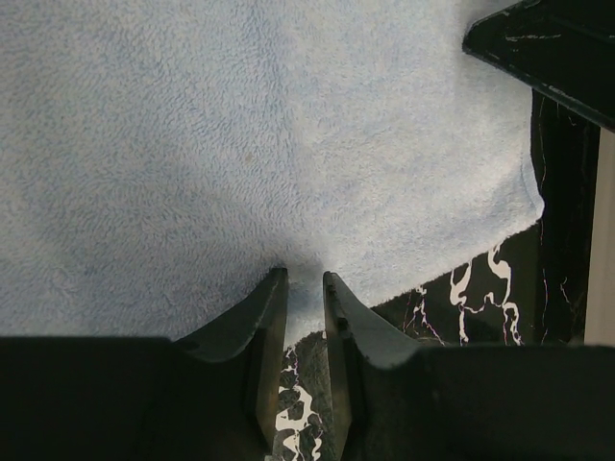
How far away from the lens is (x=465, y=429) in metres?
0.030

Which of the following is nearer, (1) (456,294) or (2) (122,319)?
(2) (122,319)

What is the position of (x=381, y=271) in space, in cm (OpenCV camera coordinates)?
(3.4, 1.8, 17.6)

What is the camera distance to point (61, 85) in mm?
102

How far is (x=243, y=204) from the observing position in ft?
0.445

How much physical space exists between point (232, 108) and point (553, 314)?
0.320m

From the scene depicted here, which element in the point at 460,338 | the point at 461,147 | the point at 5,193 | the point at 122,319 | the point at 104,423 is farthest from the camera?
the point at 460,338

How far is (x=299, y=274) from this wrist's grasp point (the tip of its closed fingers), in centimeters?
0.7

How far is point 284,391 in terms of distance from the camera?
17.4cm

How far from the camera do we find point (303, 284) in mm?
158

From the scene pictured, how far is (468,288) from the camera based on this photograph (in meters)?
0.238

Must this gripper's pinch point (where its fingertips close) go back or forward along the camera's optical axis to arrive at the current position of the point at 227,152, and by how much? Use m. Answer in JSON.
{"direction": "back", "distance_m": 0.021}

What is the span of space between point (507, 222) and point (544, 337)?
6.45 inches

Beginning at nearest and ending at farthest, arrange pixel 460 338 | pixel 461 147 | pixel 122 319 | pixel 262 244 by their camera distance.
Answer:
pixel 122 319, pixel 262 244, pixel 461 147, pixel 460 338

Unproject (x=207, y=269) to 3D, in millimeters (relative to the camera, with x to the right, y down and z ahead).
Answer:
(-37, 13, 134)

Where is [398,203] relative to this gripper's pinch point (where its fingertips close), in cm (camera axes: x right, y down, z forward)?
(4.3, -3.3, 2.3)

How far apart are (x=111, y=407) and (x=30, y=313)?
4.11 inches

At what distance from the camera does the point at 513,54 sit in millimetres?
160

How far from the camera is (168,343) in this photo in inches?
1.57

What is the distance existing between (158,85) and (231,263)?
6.4cm

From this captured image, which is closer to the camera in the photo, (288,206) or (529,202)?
(288,206)

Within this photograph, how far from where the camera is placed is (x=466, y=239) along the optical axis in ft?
0.655

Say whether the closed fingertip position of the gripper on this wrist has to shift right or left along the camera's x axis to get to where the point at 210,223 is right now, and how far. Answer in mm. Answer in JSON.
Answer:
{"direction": "left", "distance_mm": 32}

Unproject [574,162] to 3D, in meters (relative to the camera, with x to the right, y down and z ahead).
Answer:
(0.202, -0.054, 0.282)

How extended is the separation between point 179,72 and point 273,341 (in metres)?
0.088

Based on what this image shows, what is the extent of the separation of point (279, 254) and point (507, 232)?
14.1 centimetres

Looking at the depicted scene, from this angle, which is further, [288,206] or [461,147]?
[461,147]
